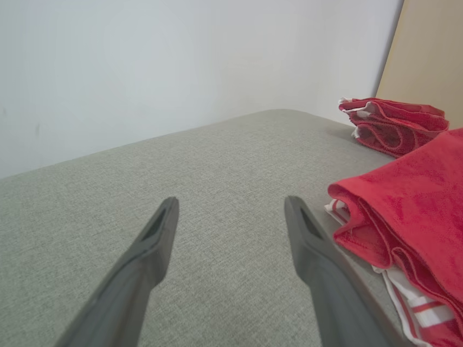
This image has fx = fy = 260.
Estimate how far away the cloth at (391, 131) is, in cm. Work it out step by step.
Physical size ≈ 7.1 cm
Opposite edges: (388, 154), (395, 102)
Size in the image = √((395 - 388)² + (154 - 102)²) = 52 px
Distance = focal length × physical size / size in the image = 260 × 7.1 / 52 = 35.5 cm
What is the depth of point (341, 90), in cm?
103.2
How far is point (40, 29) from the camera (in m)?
0.386
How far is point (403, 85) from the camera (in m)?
1.040
